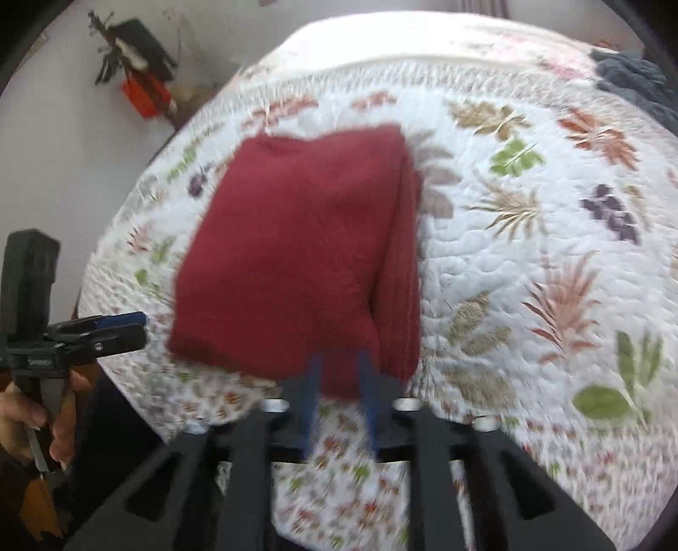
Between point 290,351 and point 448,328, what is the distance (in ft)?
0.41

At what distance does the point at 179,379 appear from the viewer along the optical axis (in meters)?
0.24

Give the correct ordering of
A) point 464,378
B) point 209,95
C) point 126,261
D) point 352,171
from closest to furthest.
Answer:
point 464,378, point 352,171, point 126,261, point 209,95

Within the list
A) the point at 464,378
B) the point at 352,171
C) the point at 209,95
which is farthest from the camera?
the point at 209,95

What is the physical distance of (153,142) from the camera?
57.96 inches

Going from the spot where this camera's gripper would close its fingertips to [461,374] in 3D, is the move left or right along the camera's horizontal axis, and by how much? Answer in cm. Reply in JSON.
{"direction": "right", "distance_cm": 9.2}

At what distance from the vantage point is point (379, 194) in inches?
8.24

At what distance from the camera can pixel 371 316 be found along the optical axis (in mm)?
185

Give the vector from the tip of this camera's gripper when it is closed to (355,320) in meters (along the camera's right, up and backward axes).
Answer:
(0.010, 0.015, -0.050)

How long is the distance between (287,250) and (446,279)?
134 mm

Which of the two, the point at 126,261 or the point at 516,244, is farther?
the point at 126,261

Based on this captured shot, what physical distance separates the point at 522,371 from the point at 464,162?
0.22 meters

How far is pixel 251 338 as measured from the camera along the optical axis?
0.20 meters

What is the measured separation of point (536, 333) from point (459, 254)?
0.10 metres

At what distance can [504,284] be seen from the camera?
19.1 cm

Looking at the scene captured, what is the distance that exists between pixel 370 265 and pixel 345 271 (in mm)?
19

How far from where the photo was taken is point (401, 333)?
0.574 feet

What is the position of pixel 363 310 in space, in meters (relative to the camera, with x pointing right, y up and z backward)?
(0.016, -0.015, -0.182)

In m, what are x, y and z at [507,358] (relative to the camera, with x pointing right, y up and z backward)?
(0.132, -0.054, -0.168)

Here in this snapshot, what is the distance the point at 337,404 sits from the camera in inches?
7.52

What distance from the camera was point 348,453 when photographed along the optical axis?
6.79 inches

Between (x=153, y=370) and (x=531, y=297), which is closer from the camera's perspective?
(x=531, y=297)

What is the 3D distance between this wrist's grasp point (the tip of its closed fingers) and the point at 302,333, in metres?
0.07

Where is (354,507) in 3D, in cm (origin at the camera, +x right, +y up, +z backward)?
(1.1, -16.9, -14.9)

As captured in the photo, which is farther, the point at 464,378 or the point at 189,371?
the point at 189,371

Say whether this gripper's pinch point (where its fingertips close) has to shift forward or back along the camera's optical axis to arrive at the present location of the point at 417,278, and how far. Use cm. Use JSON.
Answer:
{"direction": "forward", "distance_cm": 6.1}

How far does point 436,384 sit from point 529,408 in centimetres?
8.2
